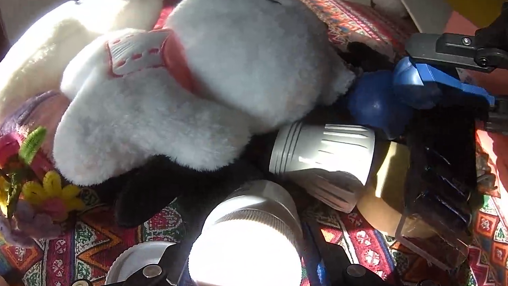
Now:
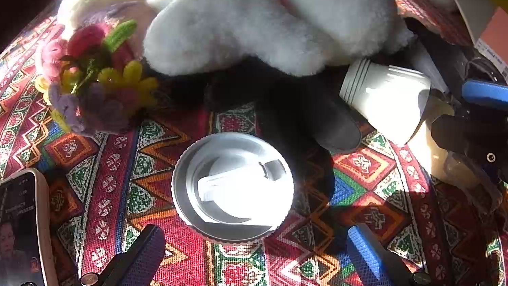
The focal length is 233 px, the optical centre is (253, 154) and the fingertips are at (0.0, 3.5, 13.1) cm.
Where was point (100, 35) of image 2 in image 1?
[16, 145]
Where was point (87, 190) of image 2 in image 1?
out of view
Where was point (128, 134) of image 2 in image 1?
[66, 237]
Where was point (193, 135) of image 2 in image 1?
[123, 237]
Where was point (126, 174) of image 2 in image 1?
[70, 281]
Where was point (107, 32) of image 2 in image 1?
[21, 142]
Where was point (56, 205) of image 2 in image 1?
out of view
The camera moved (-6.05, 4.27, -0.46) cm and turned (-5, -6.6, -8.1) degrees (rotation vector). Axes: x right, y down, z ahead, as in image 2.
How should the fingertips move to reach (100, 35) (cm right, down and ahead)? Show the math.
Match in image 1: (16, 145)
Lens distortion: too large to triangulate
Depth ≈ 13.0 cm
Right of the camera ≈ -11.4 cm
Down from the camera ≈ -8.8 cm
Offset = (right, down, depth) − fingertips = (-11.4, -8.8, 13.0) − (0.0, 3.5, 13.1) = (-11.4, -12.3, -0.1) cm
Between the fingers? no
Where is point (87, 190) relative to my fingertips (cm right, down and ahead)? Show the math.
Match in image 1: out of view, so can't triangulate
Depth ≈ 13.9 cm
Right of the camera ≈ -12.2 cm
Down from the camera ≈ 2.6 cm
Offset = (right, down, depth) − fingertips = (-12.2, 2.6, 13.9) − (0.0, 3.5, 13.1) = (-12.2, -0.9, 0.8) cm
Between the fingers? no
